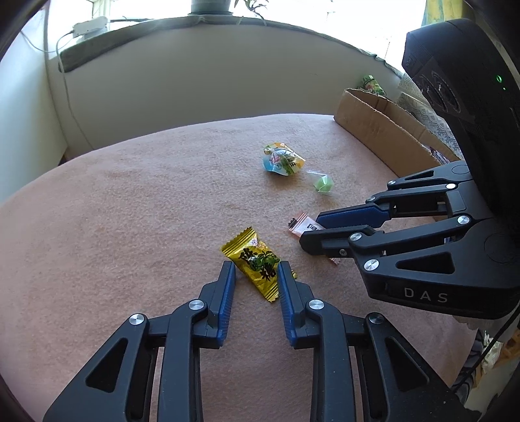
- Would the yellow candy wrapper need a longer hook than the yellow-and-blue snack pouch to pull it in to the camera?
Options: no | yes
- no
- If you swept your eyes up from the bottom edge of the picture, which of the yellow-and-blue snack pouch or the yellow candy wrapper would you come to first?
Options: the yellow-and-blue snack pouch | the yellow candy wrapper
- the yellow candy wrapper
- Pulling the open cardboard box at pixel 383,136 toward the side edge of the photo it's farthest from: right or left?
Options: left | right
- left
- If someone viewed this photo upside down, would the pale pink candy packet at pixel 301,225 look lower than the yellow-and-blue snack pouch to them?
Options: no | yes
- no
